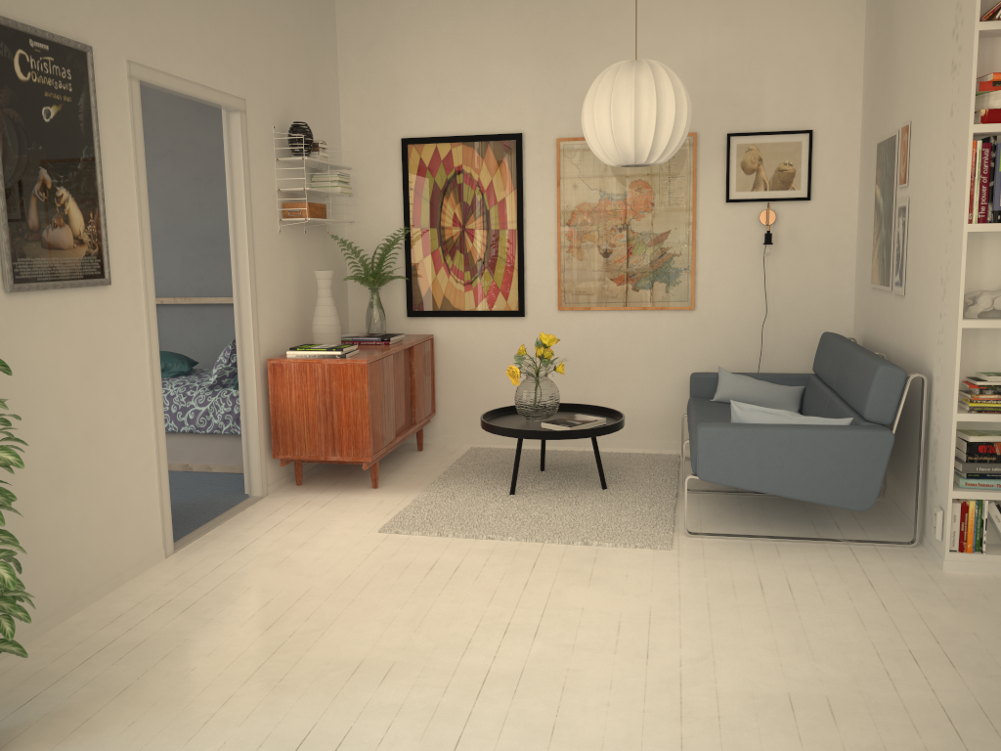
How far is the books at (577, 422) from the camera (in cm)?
449.6
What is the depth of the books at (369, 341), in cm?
520.1
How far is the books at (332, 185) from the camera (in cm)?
519.0
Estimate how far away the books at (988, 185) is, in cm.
327.1
